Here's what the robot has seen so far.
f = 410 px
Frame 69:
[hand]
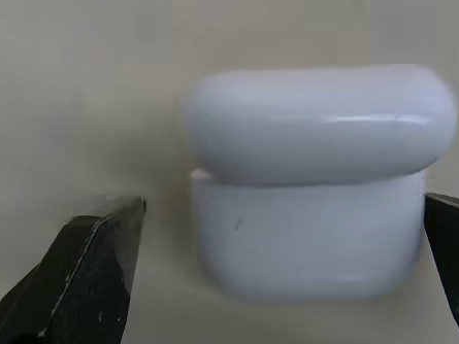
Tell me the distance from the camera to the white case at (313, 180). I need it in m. 0.078 m.
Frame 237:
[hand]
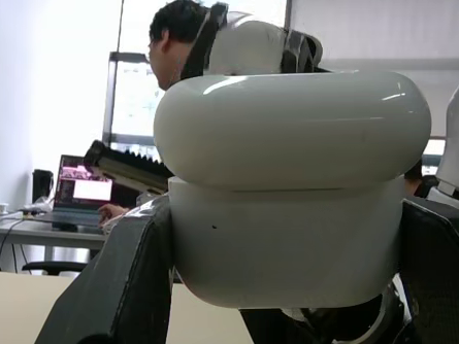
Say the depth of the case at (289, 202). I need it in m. 0.085 m.
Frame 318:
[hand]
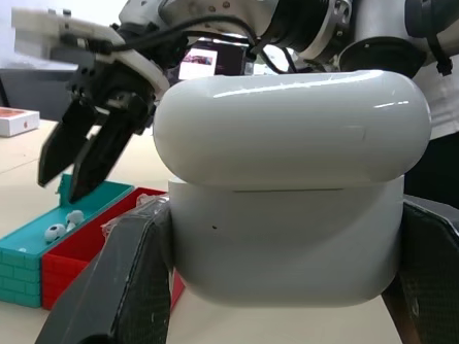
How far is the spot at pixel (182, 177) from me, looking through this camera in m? 0.084 m.
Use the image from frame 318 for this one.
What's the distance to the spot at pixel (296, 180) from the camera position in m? 0.078 m.
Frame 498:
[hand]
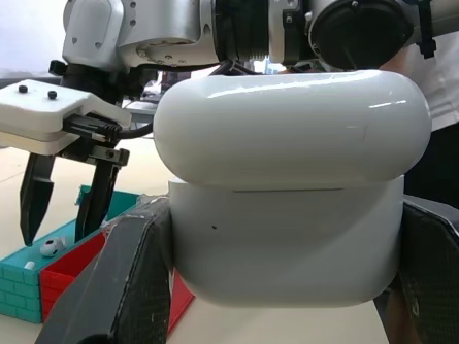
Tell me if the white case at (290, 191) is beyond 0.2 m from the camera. No.
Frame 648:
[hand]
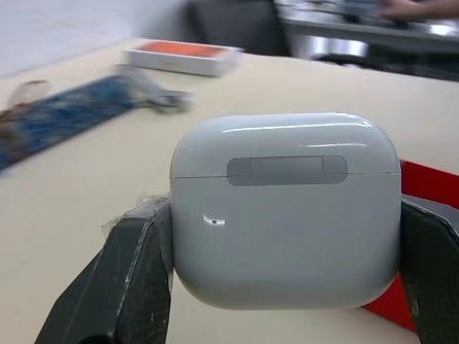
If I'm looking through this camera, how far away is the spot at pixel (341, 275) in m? 0.088 m.
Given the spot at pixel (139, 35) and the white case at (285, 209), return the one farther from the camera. The spot at pixel (139, 35).
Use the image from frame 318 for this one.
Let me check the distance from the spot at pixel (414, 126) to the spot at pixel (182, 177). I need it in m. 0.046 m.
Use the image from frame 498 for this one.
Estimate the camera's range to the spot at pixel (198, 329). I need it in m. 0.249 m.
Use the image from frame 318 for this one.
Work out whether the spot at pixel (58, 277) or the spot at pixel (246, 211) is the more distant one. The spot at pixel (58, 277).
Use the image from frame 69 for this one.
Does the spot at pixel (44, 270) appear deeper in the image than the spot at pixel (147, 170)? No.
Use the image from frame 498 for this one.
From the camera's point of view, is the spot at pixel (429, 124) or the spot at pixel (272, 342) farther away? The spot at pixel (272, 342).
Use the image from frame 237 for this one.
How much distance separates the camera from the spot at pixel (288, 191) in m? 0.085 m.
